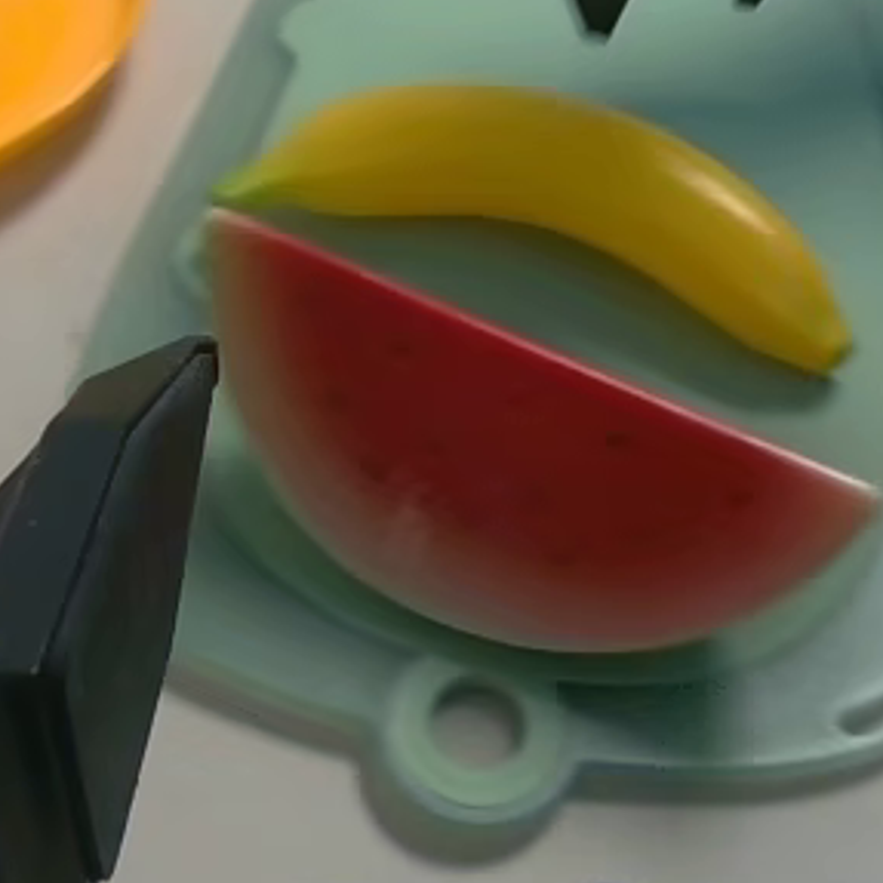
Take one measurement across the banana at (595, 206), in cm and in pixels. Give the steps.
Physical size ≈ 13.9 cm
Endpoints: (304, 122), (824, 272)
Size in the image = sqrt((824 - 304)^2 + (272 - 122)^2) = 541 px
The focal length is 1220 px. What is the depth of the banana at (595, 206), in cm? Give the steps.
Distance = focal length * physical size / size in the image = 1220 * 13.9 / 541 = 31.3 cm
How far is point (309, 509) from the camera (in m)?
0.240
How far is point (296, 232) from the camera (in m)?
0.323
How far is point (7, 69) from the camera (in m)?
0.363
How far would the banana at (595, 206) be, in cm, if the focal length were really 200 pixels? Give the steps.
Distance = focal length * physical size / size in the image = 200 * 13.9 / 541 = 5.1 cm
